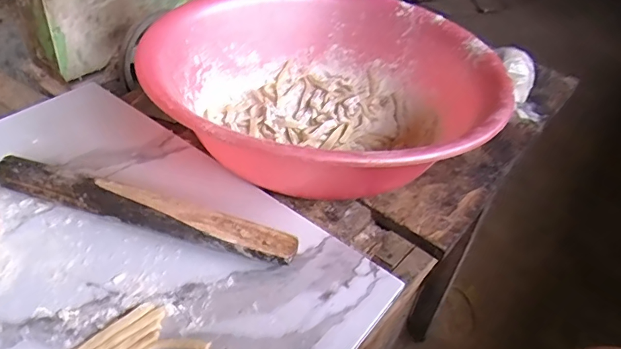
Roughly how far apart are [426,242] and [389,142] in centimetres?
16.0

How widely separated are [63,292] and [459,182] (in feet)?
1.44

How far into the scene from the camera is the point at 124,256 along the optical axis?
0.42 meters

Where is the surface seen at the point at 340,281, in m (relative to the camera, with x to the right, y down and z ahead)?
(0.028, 0.098, 0.432)

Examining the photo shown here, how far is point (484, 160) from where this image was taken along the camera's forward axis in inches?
24.38

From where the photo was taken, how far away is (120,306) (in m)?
0.39

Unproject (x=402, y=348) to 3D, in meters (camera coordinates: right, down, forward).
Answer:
(0.258, 0.489, 1.343)

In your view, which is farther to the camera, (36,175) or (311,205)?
(311,205)

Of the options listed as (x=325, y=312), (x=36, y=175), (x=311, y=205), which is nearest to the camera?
(x=325, y=312)

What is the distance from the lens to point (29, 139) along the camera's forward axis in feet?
1.76

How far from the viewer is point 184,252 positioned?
17.13 inches

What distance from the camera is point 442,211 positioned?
534mm

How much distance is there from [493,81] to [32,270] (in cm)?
51.6

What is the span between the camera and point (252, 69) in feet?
2.29

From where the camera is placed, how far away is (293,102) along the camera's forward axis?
0.66m

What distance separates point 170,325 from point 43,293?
115mm

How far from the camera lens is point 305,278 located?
431 mm

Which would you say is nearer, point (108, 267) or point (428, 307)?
point (108, 267)

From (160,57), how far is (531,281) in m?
1.42

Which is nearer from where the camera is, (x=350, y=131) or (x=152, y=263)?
(x=152, y=263)

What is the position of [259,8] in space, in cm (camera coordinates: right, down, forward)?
(-7.5, -24.3, 68.3)

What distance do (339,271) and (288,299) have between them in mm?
57

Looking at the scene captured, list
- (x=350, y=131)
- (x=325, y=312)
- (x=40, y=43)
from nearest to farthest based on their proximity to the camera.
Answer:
1. (x=325, y=312)
2. (x=350, y=131)
3. (x=40, y=43)
